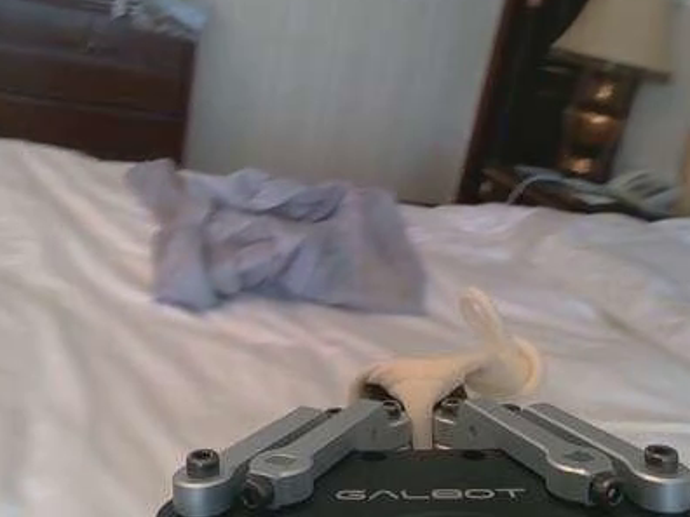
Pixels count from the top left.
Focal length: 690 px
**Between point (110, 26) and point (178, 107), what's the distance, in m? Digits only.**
0.386

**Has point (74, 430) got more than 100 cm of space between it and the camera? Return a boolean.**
False

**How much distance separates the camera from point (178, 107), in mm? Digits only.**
2767

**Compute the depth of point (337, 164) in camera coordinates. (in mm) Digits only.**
3579

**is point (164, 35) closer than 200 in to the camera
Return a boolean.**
True

